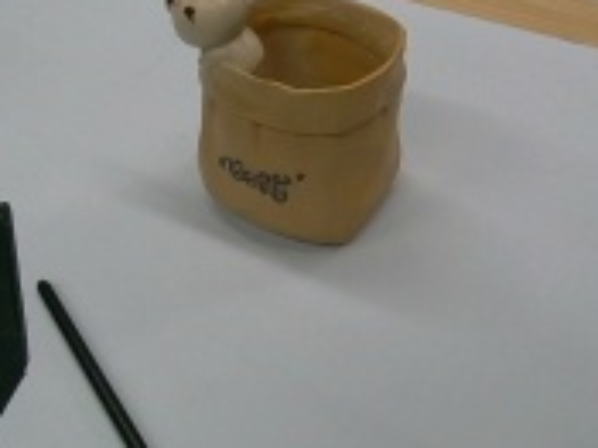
Operator: How far back from the lens is the thin brush at x=121, y=425 (inches)? Return JSON.
Robot: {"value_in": 10}
Operator: Need depth of the point at x=582, y=254 from the camera. In inches, please. Return JSON.
Robot: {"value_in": 12}
Operator: Estimate the camera's range to the cup at x=305, y=124. In inches, please. Return JSON.
Robot: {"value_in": 10}
